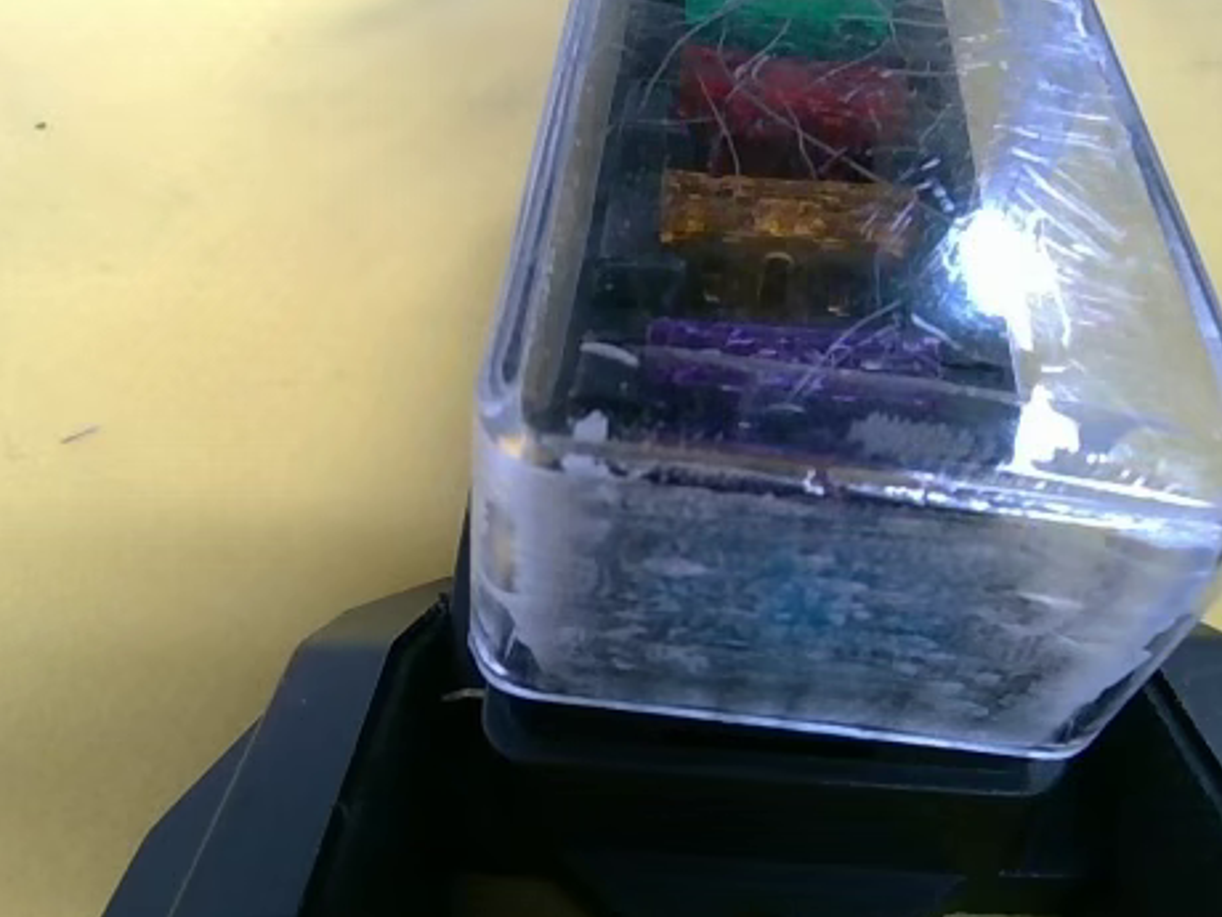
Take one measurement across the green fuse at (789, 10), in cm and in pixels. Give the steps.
Real size ~ 1.8 cm
Edge pixels: (686, 10), (891, 10)
Apparent size = 891 - 686 = 205 px
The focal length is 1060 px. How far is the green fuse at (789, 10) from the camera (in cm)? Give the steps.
Distance from the camera = focal length * real size / apparent size = 1060 * 1.8 / 205 = 9.3 cm
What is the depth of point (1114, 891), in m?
0.073
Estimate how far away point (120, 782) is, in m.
0.087
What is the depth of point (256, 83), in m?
0.153
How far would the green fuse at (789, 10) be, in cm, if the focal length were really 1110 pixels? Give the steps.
Distance from the camera = focal length * real size / apparent size = 1110 * 1.8 / 205 = 9.7 cm
